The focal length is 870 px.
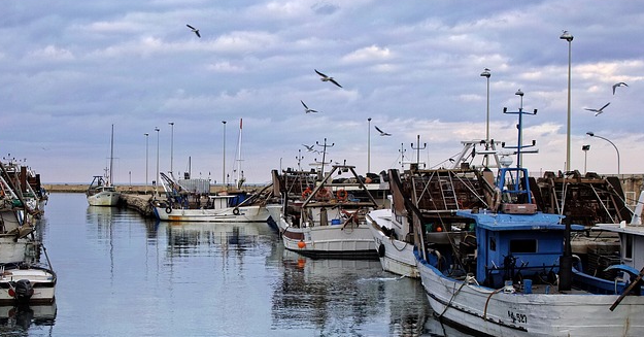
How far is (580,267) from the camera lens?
33678 millimetres

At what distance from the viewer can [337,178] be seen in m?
79.1

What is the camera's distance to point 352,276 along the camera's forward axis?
46926 mm

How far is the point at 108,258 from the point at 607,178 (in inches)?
1182

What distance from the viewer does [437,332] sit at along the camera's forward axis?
101 ft

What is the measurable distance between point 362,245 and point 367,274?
10.1 m

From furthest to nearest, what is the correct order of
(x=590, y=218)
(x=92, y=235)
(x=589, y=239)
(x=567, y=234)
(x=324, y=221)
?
(x=92, y=235) > (x=324, y=221) > (x=589, y=239) > (x=590, y=218) > (x=567, y=234)

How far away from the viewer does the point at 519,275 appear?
93.4 ft

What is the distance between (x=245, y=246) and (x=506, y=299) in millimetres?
41063

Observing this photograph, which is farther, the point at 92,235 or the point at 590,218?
the point at 92,235

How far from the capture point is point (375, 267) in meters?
51.5

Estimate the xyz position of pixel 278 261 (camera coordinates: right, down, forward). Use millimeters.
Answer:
(-2779, 5800, 55305)

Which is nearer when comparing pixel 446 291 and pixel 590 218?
pixel 446 291

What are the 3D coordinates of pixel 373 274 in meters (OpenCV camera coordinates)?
(2.66, 5.63, 47.69)

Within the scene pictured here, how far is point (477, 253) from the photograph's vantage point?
31.5 meters

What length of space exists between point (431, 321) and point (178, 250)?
31600 mm

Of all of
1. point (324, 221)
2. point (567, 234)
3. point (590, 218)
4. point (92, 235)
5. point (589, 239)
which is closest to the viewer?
point (567, 234)

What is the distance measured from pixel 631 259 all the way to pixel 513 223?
6195 mm

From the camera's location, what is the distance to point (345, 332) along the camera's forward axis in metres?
30.6

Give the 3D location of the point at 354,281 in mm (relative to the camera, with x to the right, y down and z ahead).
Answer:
(1569, 5644, 44657)

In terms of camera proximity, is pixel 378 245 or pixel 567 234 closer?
pixel 567 234

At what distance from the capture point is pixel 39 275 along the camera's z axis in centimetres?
3257

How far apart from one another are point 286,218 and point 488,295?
46.2 meters
